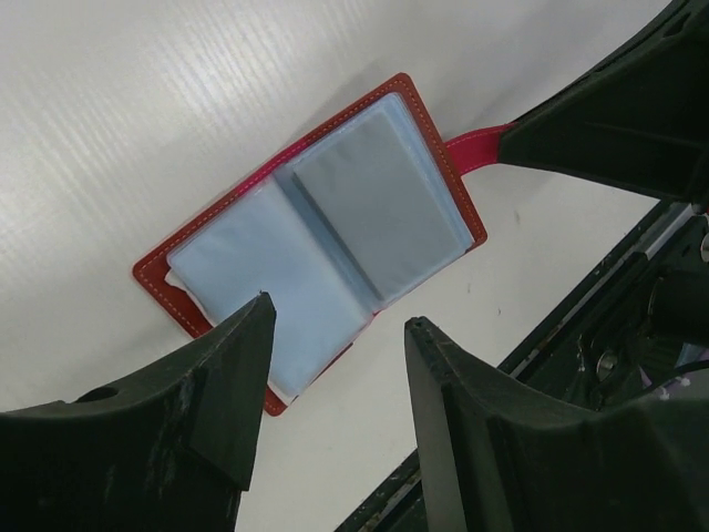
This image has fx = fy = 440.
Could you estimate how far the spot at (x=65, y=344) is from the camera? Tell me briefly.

Estimated at 17.7cm.

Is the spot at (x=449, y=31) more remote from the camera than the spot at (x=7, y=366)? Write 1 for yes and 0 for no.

1

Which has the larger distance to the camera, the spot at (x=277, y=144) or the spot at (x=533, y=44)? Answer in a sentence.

The spot at (x=533, y=44) is further away.

